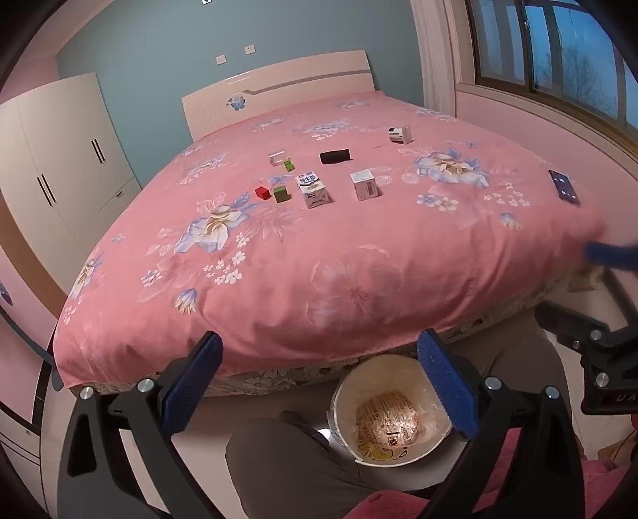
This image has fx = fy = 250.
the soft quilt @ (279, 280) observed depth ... 0.37 m
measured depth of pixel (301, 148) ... 0.83 m
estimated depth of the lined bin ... 0.62 m
